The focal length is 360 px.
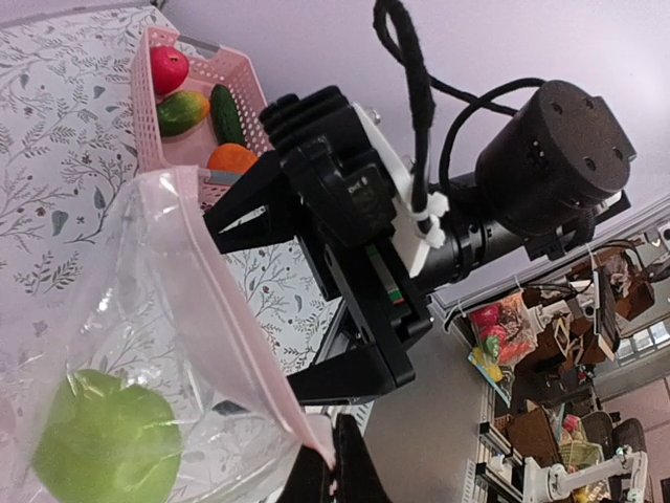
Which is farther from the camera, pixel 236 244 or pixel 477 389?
pixel 477 389

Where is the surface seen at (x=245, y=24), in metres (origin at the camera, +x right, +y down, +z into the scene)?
(-0.177, -0.456, 0.623)

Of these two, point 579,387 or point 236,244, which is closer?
point 236,244

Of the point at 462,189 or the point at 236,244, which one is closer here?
the point at 462,189

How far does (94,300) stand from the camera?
0.301 metres

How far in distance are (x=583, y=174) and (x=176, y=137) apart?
0.518 meters

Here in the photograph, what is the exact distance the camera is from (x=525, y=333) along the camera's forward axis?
857mm

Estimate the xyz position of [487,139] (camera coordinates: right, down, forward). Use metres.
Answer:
(0.297, -0.204, 0.620)

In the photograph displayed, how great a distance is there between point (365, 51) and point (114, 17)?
486 mm

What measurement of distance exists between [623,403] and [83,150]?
16.252 ft

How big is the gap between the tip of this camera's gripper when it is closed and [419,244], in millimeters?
83

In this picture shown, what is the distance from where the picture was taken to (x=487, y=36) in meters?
0.502

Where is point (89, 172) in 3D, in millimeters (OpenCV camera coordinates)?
(-297, -91, 363)

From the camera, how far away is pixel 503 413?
2.751ft

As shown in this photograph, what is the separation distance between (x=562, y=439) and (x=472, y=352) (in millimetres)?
798

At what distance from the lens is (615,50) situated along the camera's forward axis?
1.385ft

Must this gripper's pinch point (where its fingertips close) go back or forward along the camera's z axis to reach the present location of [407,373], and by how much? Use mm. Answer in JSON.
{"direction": "forward", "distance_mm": 39}

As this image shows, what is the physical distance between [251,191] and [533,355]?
13.106 feet

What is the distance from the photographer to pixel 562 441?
42.08 inches

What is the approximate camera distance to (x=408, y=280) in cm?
15.2

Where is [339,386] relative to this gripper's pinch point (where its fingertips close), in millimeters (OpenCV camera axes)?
(3, 4, 42)

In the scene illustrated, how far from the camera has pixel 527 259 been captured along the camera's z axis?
2.353 feet

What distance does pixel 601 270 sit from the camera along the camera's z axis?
60.8 centimetres

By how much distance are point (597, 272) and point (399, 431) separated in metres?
0.509

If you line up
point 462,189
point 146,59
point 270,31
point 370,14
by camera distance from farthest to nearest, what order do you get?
point 270,31 > point 370,14 > point 146,59 > point 462,189

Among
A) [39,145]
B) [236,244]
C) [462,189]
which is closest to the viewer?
[462,189]

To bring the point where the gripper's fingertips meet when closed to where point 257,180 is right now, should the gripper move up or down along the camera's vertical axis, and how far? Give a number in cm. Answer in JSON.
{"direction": "up", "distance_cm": 8.6}
